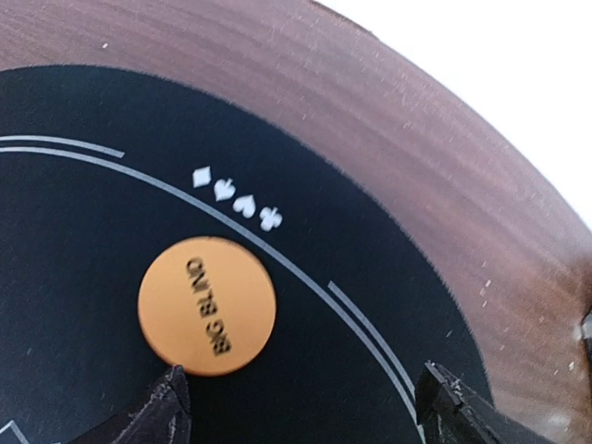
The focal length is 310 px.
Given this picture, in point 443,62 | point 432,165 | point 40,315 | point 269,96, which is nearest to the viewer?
point 40,315

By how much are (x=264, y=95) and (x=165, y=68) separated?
0.054m

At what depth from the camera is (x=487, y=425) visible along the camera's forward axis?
0.175ft

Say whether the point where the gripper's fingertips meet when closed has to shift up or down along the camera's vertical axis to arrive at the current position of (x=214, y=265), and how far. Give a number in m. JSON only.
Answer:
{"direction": "up", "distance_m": 0.038}

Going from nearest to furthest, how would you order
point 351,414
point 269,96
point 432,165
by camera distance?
point 351,414 → point 269,96 → point 432,165

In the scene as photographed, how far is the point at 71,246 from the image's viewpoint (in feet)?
0.313

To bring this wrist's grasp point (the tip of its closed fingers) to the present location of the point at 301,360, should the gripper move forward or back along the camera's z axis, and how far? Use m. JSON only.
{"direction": "forward", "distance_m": 0.019}

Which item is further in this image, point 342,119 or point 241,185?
point 342,119

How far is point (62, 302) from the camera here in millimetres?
88

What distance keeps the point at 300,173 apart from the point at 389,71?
0.384 feet

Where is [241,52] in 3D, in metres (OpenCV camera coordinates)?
(-0.033, -0.093, 0.156)

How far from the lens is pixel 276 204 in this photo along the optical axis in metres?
0.129

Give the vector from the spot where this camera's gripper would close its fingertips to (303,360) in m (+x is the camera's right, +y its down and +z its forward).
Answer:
(0.000, -0.001, 0.019)

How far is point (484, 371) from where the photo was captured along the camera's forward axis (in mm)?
137

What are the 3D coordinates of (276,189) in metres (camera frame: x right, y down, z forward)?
(-0.010, -0.013, 0.132)

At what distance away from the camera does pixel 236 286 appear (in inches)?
4.34

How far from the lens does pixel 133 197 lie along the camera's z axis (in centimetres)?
11.0

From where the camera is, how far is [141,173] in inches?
4.51

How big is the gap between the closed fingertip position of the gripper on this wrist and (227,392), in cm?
2.9

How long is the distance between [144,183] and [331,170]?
0.083 metres

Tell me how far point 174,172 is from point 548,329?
258mm

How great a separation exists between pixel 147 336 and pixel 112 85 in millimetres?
114

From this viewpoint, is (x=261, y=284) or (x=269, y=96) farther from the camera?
(x=269, y=96)

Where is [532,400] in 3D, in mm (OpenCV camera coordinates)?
(155, 121, 145)

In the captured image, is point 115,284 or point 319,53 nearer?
point 115,284

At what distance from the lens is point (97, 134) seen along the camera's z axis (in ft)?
0.369

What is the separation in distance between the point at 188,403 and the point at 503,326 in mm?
173
